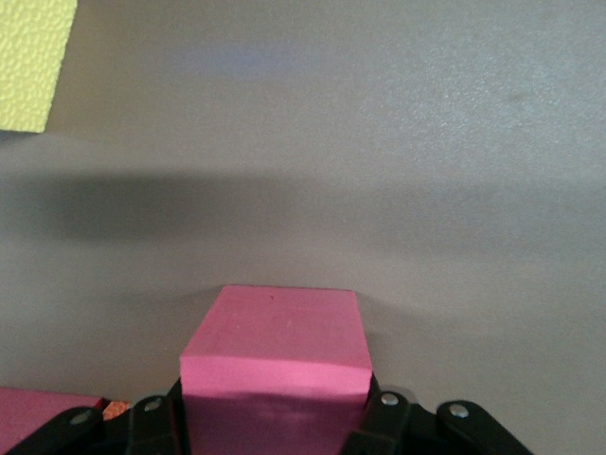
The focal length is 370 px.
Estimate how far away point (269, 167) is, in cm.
15.8
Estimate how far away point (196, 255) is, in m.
0.17
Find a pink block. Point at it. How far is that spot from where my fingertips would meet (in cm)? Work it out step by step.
Where the fingertips would meet: at (281, 362), depth: about 16.4 cm
Pink block: at (276, 369), depth: about 10.8 cm
Ahead = object depth - fingertip depth = 10.8 - 16.4 = -5.6 cm
Right of the fingertips: about 0.2 cm
Down from the fingertips: about -1.8 cm
Total distance = sqrt(ahead^2 + right^2 + down^2) = sqrt((-5.6)^2 + 0.2^2 + (-1.8)^2) = 5.9 cm
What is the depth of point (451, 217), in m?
0.16
